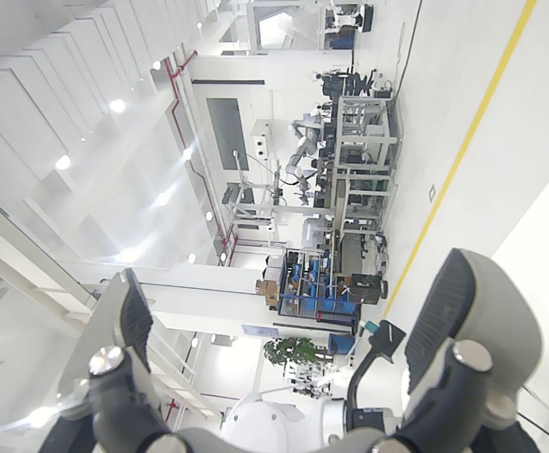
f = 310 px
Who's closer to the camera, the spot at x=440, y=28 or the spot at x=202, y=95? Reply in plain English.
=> The spot at x=440, y=28 sits closer.
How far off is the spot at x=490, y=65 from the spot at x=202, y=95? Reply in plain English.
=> I'd say 7.80 m.
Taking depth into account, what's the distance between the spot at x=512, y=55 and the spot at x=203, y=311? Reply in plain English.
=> approx 5.68 m
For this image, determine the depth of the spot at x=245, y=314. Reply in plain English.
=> It's roughly 5.77 m from the lens.
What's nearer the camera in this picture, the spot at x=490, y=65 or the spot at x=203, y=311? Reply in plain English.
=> That would be the spot at x=490, y=65.
